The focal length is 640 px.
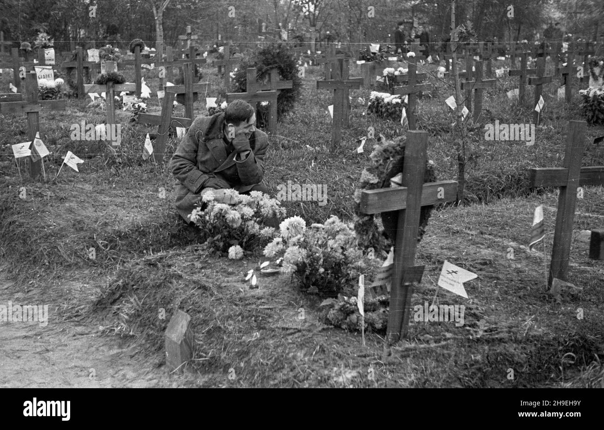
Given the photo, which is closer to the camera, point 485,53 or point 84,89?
point 84,89

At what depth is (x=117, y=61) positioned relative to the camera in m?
16.7

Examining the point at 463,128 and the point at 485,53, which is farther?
the point at 485,53

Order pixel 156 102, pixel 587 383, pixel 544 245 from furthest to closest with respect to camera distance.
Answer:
pixel 156 102 → pixel 544 245 → pixel 587 383

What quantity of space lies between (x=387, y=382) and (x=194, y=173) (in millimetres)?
2918

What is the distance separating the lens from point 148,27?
89.6ft

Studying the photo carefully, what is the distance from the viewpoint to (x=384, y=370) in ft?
11.1

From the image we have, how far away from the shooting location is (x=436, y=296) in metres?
4.06

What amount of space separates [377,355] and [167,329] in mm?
1315

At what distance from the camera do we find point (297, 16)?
23.9m

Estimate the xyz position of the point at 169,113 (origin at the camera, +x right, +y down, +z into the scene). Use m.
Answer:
(-1.69, -1.30, 8.25)

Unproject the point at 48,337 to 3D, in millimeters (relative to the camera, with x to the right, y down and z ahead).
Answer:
(-1798, 867, 4559)

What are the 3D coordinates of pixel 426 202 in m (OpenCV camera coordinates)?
(0.68, -0.07, 3.49)

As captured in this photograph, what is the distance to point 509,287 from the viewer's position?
14.6 feet

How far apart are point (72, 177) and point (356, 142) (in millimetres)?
3973

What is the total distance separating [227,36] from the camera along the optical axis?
25.1 meters

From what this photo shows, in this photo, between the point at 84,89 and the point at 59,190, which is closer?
the point at 59,190

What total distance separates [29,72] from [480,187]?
5565 mm

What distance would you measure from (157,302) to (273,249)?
89 centimetres

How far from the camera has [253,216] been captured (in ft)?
17.2

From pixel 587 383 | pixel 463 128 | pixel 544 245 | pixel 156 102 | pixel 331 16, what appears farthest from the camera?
pixel 331 16

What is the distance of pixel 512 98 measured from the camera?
1348 cm
